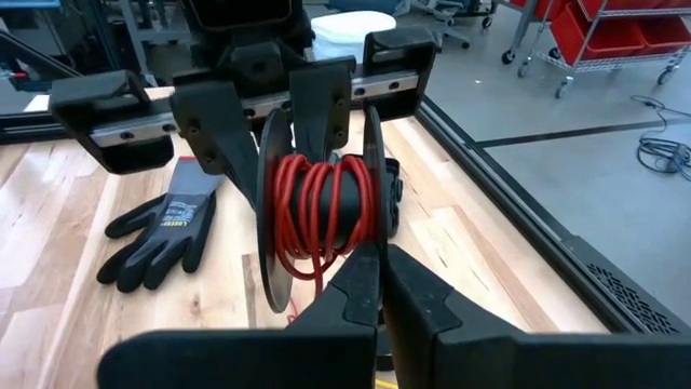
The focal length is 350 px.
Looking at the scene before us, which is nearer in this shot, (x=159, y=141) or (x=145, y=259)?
(x=159, y=141)

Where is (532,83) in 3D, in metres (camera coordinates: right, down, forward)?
(1.558, -0.944, 2.910)

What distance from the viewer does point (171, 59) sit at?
2465 millimetres

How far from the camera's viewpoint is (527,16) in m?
2.991

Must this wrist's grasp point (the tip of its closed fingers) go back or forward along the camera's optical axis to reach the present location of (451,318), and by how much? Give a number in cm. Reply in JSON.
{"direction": "back", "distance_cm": 4.7}

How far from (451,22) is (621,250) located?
9.693 ft

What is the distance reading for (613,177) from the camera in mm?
1945

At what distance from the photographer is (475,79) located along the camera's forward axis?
2.911 meters

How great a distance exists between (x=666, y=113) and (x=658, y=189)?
1163 millimetres

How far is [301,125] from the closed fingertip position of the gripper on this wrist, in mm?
80

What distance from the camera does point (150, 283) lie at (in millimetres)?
366

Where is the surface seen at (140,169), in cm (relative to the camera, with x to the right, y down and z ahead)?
(-11.7, -1.5, 19.7)

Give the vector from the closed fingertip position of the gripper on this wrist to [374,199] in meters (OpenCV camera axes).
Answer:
(-0.002, -0.018, 0.000)

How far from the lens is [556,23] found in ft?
8.989

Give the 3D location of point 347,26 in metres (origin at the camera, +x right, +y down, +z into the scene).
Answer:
(0.000, -0.823, 1.686)

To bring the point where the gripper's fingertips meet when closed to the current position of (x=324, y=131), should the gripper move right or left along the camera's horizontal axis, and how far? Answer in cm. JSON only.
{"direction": "left", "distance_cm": 2.1}

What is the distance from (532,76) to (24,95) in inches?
144.80

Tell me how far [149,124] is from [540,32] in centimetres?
345.6

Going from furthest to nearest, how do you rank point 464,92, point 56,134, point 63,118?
point 464,92 > point 56,134 > point 63,118

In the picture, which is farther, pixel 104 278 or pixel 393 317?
pixel 104 278

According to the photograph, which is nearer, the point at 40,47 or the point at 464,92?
the point at 40,47

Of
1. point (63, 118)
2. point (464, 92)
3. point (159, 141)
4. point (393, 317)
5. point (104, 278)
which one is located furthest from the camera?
point (464, 92)

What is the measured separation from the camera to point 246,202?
48.3 centimetres

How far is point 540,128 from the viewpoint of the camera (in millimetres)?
2334

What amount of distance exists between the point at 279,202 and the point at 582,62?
3254 millimetres

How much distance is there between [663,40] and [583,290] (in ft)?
11.555

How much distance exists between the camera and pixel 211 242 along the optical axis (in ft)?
1.399
